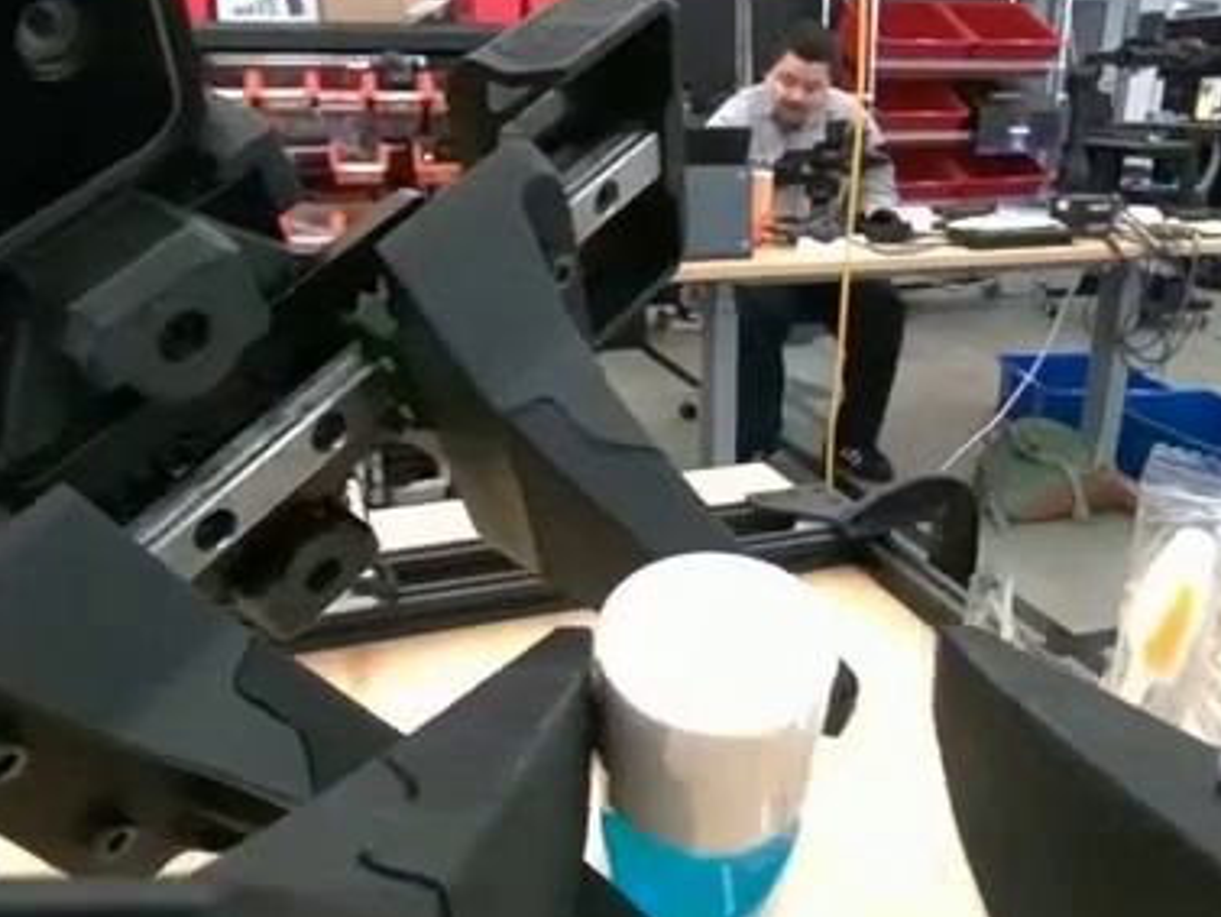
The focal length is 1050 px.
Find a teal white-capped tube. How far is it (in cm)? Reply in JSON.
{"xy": [710, 639], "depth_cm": 9.6}
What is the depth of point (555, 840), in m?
0.086
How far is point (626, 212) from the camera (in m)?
0.188
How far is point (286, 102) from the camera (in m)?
1.910
